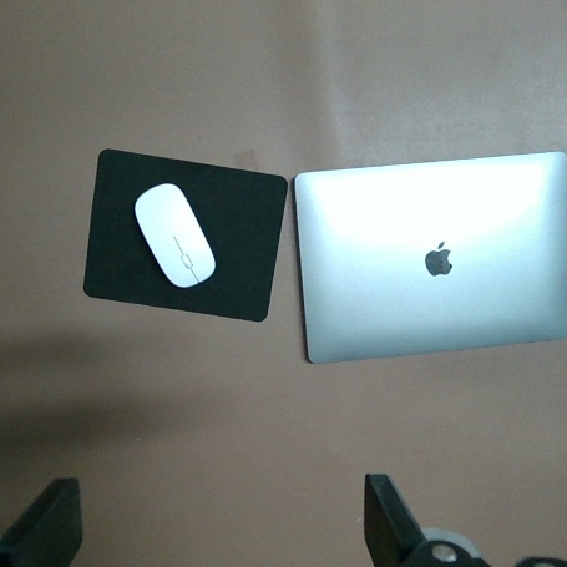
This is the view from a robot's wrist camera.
If a slot were cut just big enough for the white mouse to pass through lying flat, could the laptop also pass through it? no
Which half of the photo should I crop off to remove the laptop, right or left? right
If the robot must push one through a tight opening, which is the riskier choice, the laptop or the white mouse? the laptop
Which way would a fan aimed from the laptop at the white mouse push the air, right or left as seen by the camera? left
If this photo were printed and then turned round through a full circle, which side would the white mouse be on, right or left? left
